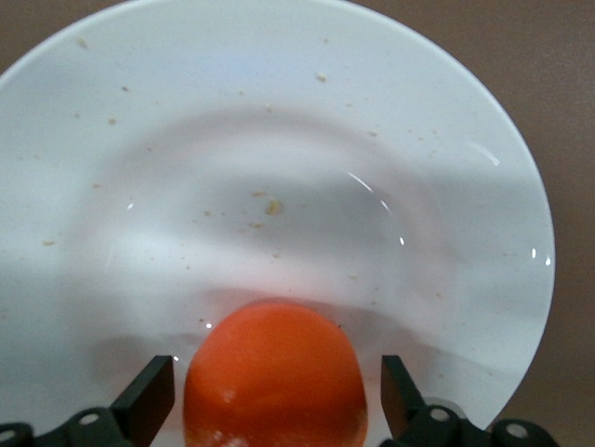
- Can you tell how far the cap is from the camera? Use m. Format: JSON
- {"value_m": null}
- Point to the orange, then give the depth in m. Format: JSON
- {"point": [274, 373], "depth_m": 0.125}
